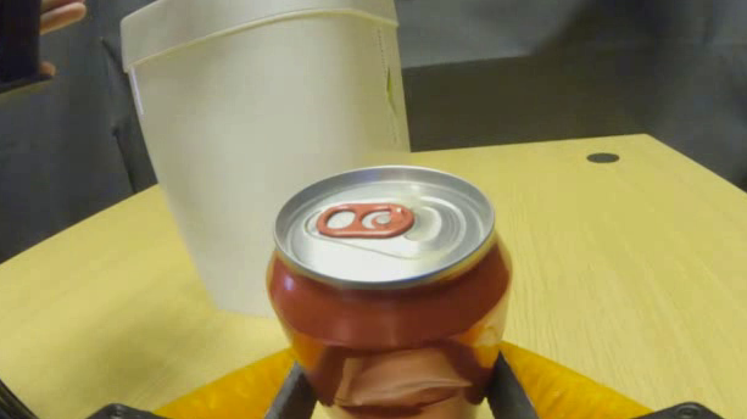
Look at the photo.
The physical width of the lid near [386, 225] comes out to 5 cm.
